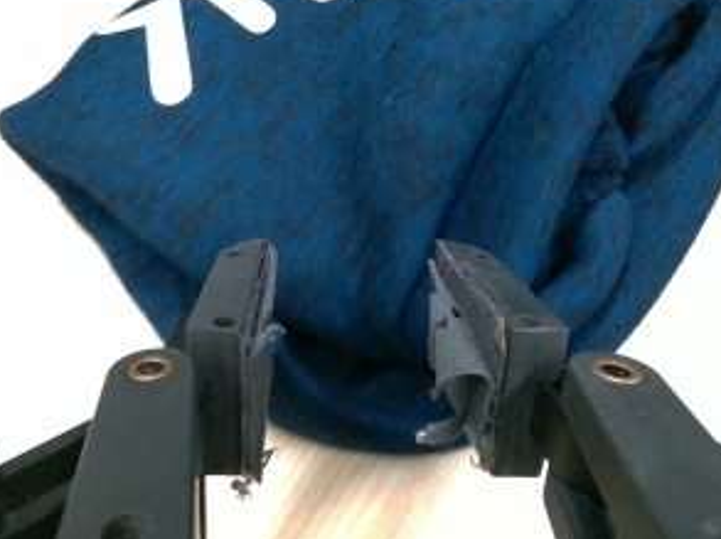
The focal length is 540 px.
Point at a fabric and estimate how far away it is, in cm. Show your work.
Pixel: (340, 109)
Opposite edges: (67, 206), (709, 206)
Apparent size = 709 − 67 = 642 px
Actual size ≈ 18.1 cm
Depth = focal length × actual size ÷ apparent size = 540 × 18.1 ÷ 642 = 15.2 cm
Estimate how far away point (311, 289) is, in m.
0.121
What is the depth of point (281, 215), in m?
0.133
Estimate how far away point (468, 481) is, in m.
0.130
